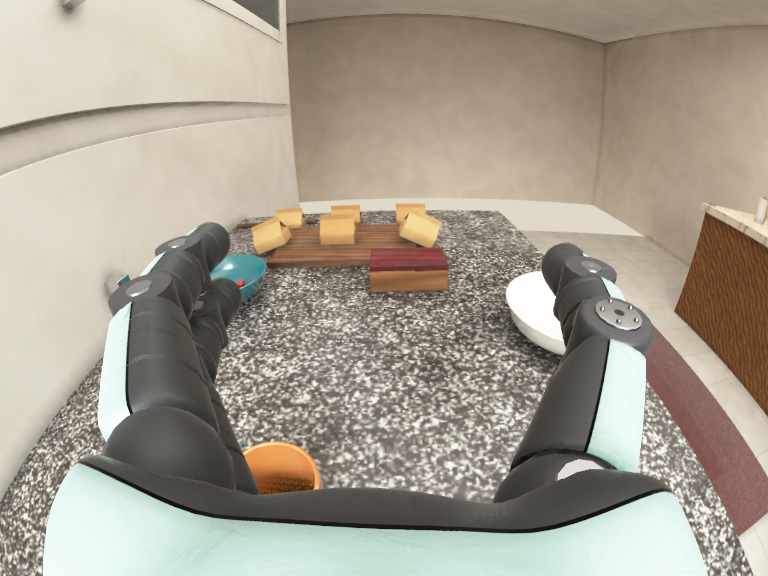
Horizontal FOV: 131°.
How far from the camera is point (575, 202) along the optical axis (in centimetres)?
512.5

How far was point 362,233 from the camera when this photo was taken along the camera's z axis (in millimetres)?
1015

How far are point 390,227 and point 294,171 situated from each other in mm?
1268

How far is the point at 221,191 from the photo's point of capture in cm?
109.7

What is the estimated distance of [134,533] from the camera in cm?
2.3

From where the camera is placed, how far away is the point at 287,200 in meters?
1.903

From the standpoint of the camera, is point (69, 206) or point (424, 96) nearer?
point (69, 206)

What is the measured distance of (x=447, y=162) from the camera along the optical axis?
491.7 cm

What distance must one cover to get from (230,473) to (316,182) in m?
5.445

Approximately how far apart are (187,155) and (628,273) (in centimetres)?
365.9

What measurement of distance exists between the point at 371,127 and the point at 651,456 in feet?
16.857

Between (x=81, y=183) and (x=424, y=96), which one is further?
(x=424, y=96)

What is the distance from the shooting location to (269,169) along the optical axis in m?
1.579

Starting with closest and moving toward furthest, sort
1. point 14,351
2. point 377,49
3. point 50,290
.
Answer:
point 14,351 < point 50,290 < point 377,49

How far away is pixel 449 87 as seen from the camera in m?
4.334

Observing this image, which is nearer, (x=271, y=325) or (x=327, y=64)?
(x=271, y=325)

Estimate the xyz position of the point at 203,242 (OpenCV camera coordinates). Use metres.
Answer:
(-0.077, -0.019, 0.128)

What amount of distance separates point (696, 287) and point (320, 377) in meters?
2.951

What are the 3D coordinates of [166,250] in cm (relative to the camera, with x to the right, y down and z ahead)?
(-8.6, -1.5, 11.3)

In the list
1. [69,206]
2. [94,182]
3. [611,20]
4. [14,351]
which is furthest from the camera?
[611,20]

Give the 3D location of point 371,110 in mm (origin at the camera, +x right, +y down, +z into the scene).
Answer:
(-188, -2665, 4544)

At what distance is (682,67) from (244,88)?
479.5 cm

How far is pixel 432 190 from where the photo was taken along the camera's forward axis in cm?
514.7
